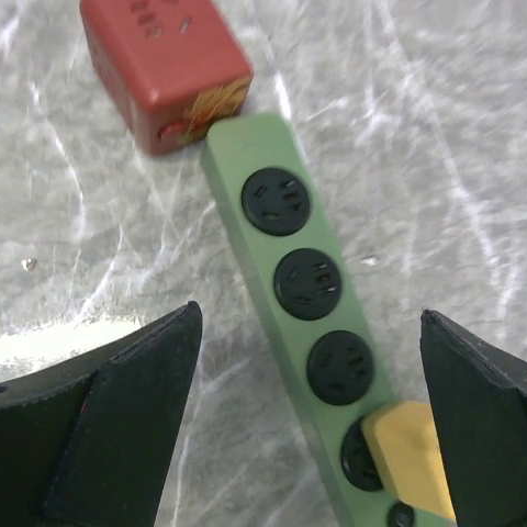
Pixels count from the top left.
Sweeping your gaze from the left side of the picture, which of the green power strip or the yellow plug would you notice later?
the yellow plug
If objects in the photo were listed from top to bottom, which of the yellow plug or the green power strip would come later?
the yellow plug
If this image were projected onto a thin translucent screen, which side of the yellow plug would the green power strip seem to be on, left or right, to someone standing behind the screen?
right
Turning the image 90 degrees counterclockwise, in which half would the red box at [172, 68] land, bottom or top?
bottom
If this photo were flipped upside down, would the green power strip appear above the yellow plug?
no
